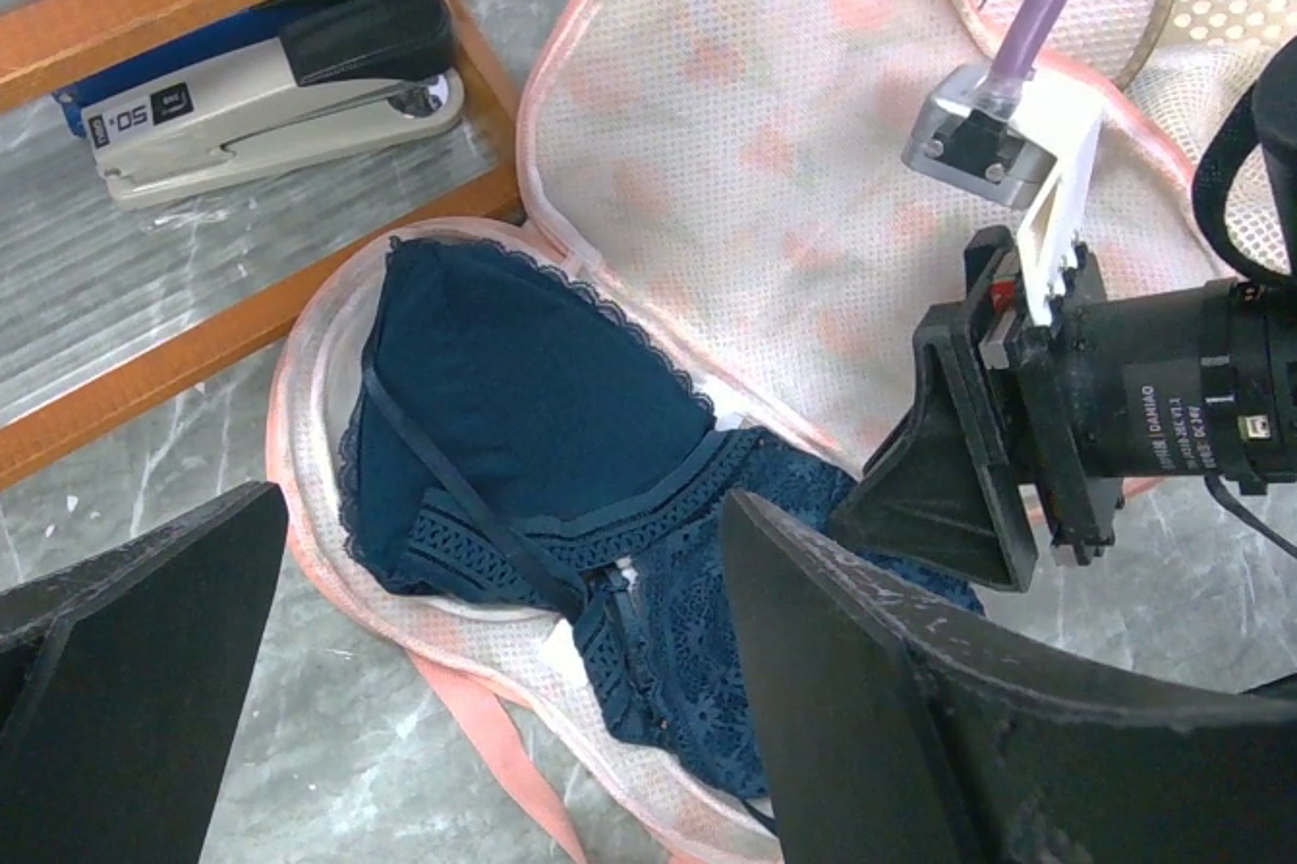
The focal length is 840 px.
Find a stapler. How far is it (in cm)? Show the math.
Position in the image: (281, 82)
Edges: (91, 144), (452, 51)
Size in the image = sqrt((452 - 91)^2 + (144 - 51)^2) = 373 px
Real size: about 14.4 cm
Distance = focal length * real size / size in the image = 840 * 14.4 / 373 = 32.4 cm
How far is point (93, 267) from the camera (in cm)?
34.8
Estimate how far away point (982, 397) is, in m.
0.251
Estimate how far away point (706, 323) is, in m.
0.375
